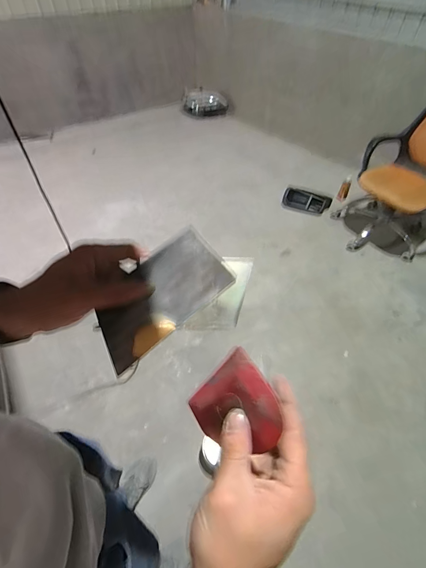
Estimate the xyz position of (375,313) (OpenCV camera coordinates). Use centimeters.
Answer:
(90.1, 16.5, 165.7)

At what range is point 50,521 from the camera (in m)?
0.311

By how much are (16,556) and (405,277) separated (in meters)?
2.148

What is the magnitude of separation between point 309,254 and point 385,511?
1.363m

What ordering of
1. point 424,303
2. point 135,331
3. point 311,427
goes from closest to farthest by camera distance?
point 135,331 < point 311,427 < point 424,303

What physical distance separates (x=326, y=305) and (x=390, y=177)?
90.7cm

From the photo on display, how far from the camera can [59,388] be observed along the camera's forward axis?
1.420 meters

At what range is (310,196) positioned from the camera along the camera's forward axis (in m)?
2.308

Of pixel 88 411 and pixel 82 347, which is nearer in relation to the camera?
pixel 88 411

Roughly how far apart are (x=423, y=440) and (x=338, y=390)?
36.9 centimetres

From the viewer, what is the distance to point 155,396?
1359 millimetres

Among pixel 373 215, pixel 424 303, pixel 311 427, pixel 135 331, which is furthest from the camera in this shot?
pixel 373 215

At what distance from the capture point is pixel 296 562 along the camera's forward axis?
110.2 centimetres

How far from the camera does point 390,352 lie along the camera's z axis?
1.502m

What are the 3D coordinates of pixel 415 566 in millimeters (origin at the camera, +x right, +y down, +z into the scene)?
(671, 934, 993)

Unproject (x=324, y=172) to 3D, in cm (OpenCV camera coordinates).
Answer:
(89.2, -89.2, 239.1)

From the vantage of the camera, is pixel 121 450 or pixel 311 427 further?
pixel 311 427

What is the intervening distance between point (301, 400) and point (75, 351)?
1121 mm

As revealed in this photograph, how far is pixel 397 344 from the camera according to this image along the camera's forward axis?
1535 mm

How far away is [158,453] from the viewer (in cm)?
119.9

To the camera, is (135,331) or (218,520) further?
(135,331)

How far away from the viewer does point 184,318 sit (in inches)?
11.45

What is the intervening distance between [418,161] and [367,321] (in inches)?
47.55
